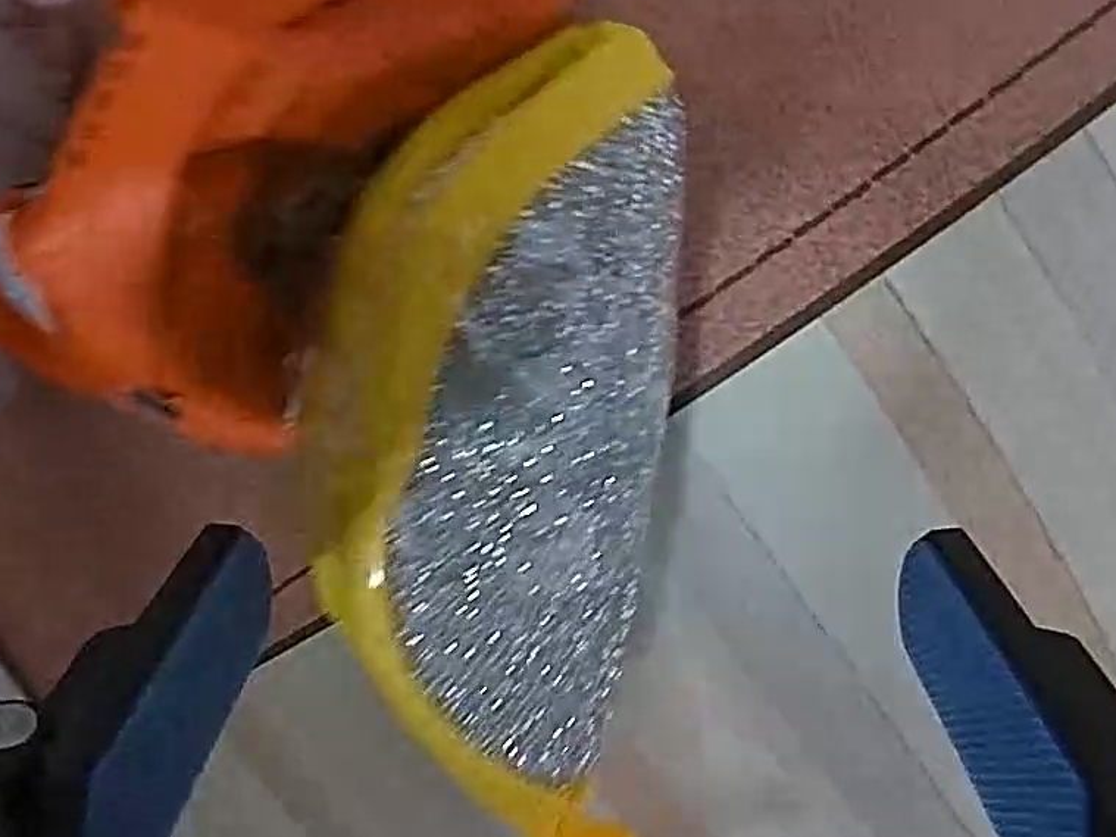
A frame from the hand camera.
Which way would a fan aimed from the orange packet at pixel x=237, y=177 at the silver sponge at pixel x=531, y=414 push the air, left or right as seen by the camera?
right

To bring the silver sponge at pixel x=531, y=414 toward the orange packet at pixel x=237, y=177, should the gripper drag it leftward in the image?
yes

